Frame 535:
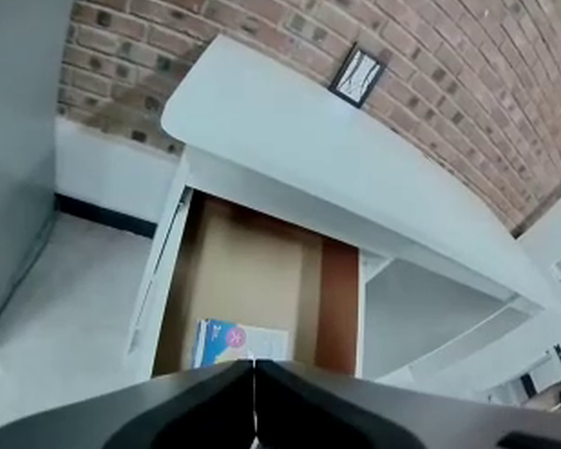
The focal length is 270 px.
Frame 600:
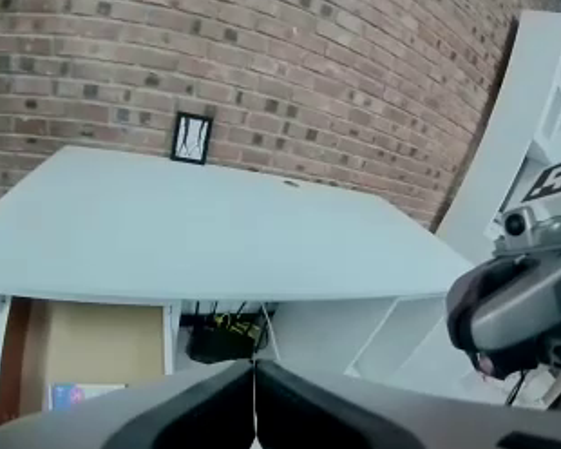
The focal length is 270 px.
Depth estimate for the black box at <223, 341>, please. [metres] 1.106 m
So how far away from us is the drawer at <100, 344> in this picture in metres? 0.445 m
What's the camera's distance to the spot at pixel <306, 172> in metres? 1.052 m
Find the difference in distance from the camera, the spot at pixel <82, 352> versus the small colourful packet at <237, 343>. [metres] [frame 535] 0.205 m
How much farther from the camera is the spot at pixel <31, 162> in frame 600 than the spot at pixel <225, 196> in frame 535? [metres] 0.358 m
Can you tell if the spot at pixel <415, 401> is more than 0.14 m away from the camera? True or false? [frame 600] false
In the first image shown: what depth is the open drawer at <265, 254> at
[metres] 0.467 m
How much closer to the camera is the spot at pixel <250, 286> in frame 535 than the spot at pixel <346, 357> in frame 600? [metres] 0.342 m
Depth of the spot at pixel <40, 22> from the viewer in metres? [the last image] 0.483 m
